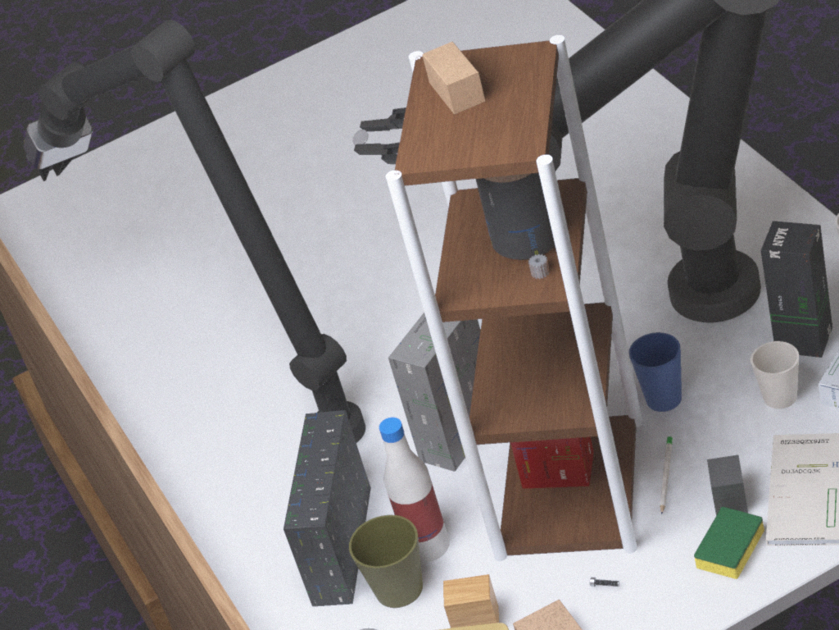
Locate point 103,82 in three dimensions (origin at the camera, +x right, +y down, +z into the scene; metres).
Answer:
(-0.418, -0.307, 2.839)

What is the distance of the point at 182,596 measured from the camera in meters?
3.111

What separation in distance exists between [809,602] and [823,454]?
31.81 inches

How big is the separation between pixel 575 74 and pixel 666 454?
0.535 metres

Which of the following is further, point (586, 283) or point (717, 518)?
point (586, 283)

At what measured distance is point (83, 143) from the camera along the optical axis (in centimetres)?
308.3

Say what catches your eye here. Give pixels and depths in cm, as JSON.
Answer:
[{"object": "cup", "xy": [389, 559], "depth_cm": 285.7}]

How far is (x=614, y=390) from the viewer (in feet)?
9.984

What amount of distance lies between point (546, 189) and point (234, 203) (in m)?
0.575

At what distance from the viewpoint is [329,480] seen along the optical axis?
280.7 centimetres

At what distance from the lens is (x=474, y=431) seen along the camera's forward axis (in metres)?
2.710

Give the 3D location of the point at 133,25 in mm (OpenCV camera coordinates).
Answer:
(-724, -732, 5424)

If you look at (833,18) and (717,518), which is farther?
(833,18)

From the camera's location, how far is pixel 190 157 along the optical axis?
3693 millimetres

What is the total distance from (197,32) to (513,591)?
9.266 feet

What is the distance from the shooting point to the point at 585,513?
285.7 centimetres

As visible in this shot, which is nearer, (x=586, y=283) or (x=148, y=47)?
(x=148, y=47)

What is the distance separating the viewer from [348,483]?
9.458ft
